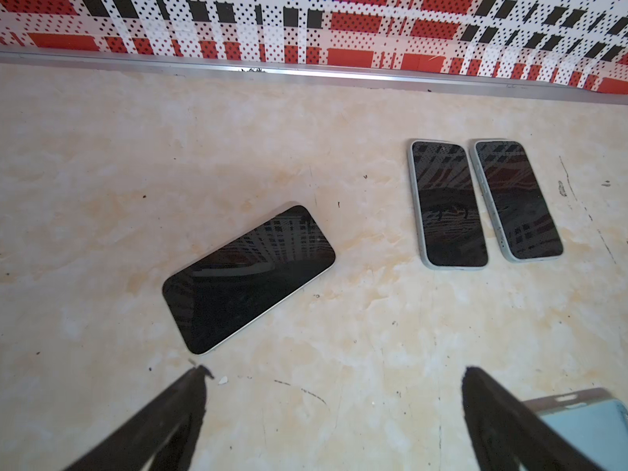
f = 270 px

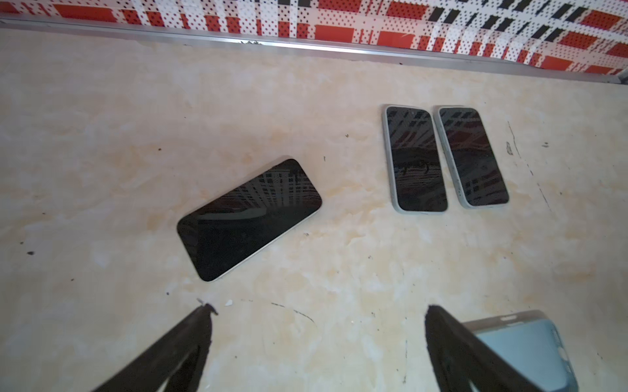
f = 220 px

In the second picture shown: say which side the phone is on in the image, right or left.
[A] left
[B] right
[B] right
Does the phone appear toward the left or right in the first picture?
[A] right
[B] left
[A] right
